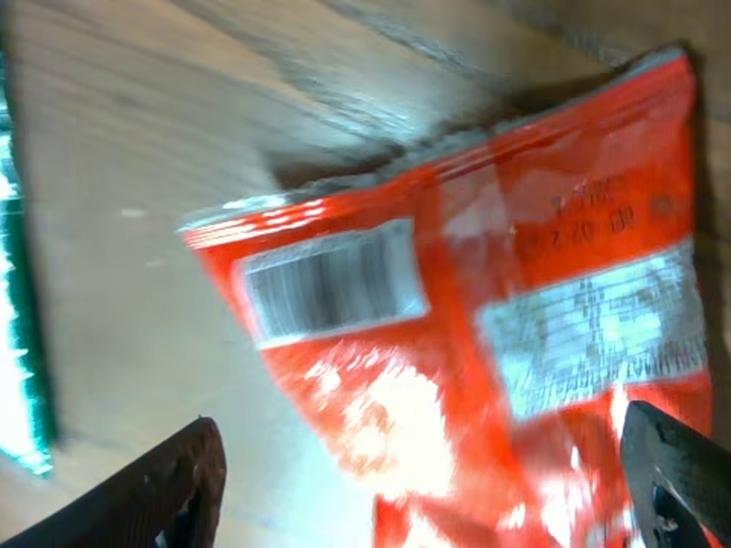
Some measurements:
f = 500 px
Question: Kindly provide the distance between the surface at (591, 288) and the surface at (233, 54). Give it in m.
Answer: It's about 0.104 meters.

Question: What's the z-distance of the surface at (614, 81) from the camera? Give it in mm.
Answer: It's about 95 millimeters away.

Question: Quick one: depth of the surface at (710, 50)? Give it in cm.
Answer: I'd say 8.8 centimeters.

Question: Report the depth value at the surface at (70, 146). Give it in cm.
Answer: Around 16.4 centimeters.

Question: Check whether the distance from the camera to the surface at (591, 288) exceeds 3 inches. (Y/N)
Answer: Y.

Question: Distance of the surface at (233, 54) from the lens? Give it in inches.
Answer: The camera is 5.0 inches from the surface at (233, 54).

